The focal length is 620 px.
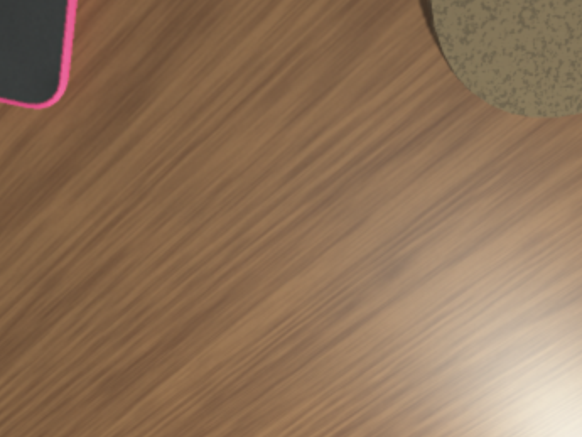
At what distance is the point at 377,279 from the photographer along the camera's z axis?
258 millimetres

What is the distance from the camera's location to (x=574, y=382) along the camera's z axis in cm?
30.7

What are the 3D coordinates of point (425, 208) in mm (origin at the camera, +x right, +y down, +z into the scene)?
(52, -4, 246)

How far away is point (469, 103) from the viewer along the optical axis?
0.749 ft

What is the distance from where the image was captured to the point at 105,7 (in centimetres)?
19.3

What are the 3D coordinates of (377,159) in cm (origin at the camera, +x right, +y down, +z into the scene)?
(3.1, -2.1, 23.2)

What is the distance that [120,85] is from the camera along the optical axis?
8.03 inches

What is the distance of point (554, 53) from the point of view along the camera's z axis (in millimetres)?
220

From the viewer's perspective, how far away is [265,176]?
228 mm

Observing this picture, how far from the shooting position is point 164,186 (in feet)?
0.731

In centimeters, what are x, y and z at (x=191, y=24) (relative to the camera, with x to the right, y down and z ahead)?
(-3.2, -6.0, 19.9)

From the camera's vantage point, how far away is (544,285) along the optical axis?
0.899 ft
